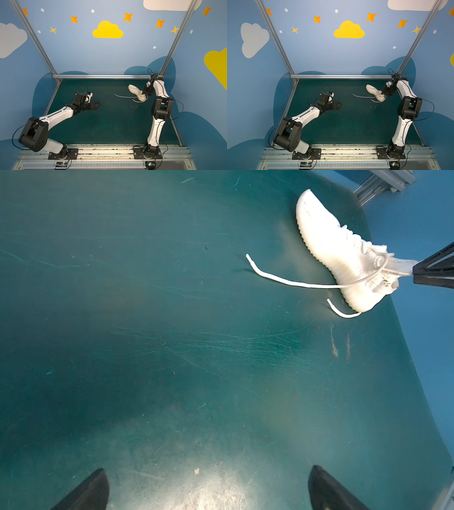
Q1. How far from the camera would you say point (166, 304) is?
A1. About 211 mm

Q2. How far from the camera would you say point (304, 361) is?
A2. About 314 mm

Q3. How far from the camera would you say point (353, 485) is?
A3. About 305 mm

